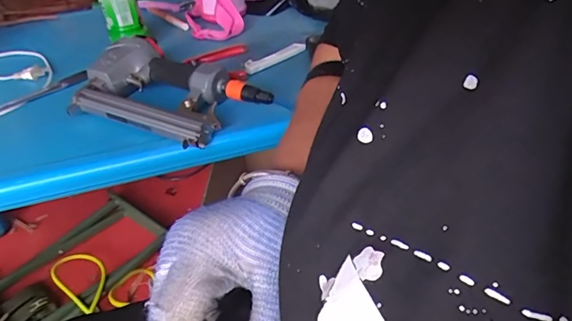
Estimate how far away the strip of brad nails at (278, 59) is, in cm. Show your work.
Opposite edges: (244, 69), (305, 45)
True span ≈ 10.8 cm
Span in the image = √((305 − 244)² + (69 − 45)²) = 66 px
Focal length ≈ 430 px
Depth = focal length × true span / span in the image = 430 × 10.8 / 66 = 70.4 cm
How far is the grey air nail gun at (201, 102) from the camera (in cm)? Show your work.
Opposite edges: (103, 51), (271, 103)
True span ≈ 24.2 cm
Span in the image = √((271 − 103)² + (103 − 51)²) = 176 px
Depth = focal length × true span / span in the image = 430 × 24.2 / 176 = 59.1 cm
